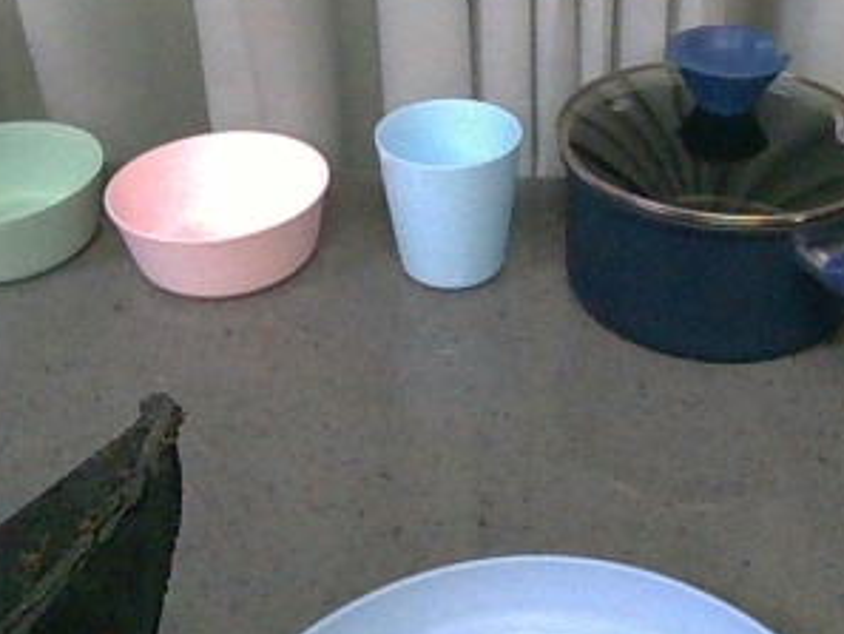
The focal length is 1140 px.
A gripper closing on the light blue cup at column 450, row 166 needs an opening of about 6.4 cm.
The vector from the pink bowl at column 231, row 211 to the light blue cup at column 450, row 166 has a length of 17.1 cm.
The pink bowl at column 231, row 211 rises 4.5 cm from the table.
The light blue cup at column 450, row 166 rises 8.1 cm from the table.
